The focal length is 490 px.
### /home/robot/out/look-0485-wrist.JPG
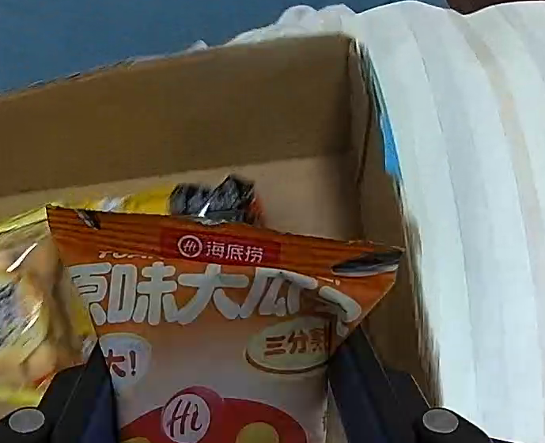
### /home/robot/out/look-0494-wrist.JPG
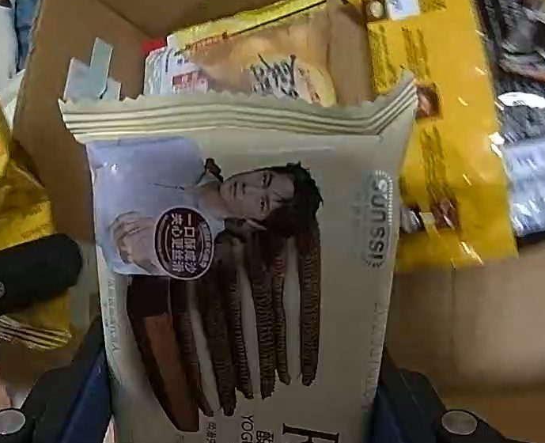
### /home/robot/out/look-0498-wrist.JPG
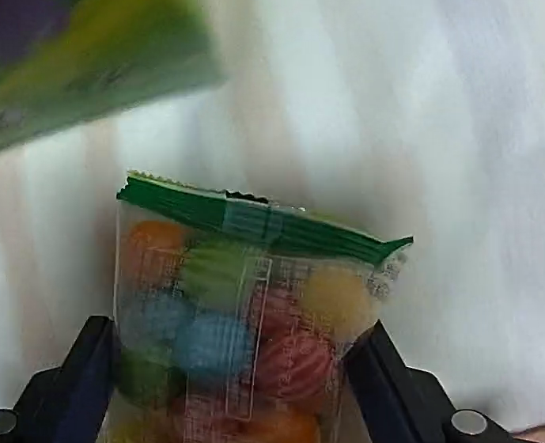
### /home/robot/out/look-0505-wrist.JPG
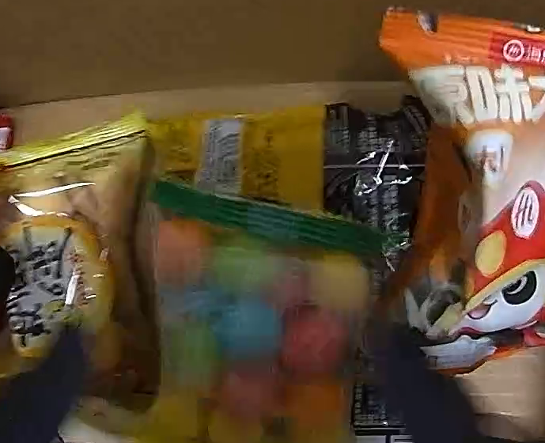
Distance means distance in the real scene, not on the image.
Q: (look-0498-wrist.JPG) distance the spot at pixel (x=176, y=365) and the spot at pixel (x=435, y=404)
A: 5.1 cm.
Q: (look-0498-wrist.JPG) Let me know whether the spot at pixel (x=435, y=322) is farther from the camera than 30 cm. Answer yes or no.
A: No.
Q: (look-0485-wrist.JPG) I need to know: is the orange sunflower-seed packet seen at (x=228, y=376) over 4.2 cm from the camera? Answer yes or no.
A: Yes.
